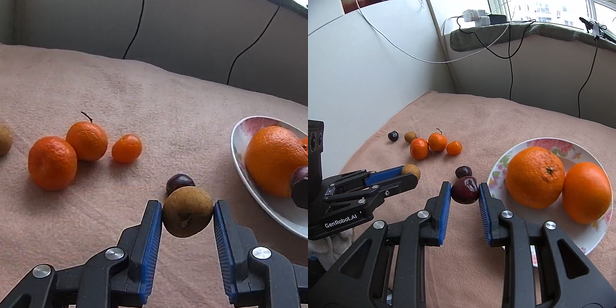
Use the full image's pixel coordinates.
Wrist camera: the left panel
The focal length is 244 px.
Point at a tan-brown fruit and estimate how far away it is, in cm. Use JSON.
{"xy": [188, 212], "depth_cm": 11.3}
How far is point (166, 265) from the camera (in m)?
0.16
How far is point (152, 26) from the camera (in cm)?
43.8
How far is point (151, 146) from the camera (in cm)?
24.3
